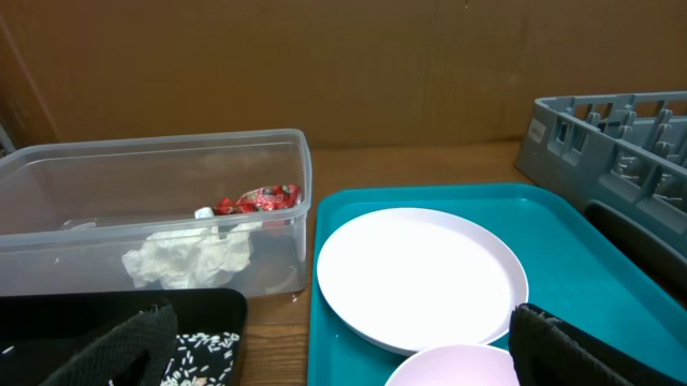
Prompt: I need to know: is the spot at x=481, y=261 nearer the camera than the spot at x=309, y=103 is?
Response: Yes

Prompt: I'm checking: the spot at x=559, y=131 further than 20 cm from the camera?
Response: Yes

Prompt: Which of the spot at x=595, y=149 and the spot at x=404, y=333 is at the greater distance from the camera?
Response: The spot at x=595, y=149

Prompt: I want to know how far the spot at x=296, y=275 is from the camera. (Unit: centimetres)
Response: Roughly 31.6 cm

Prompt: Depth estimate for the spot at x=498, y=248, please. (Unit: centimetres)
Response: Roughly 34.3 cm

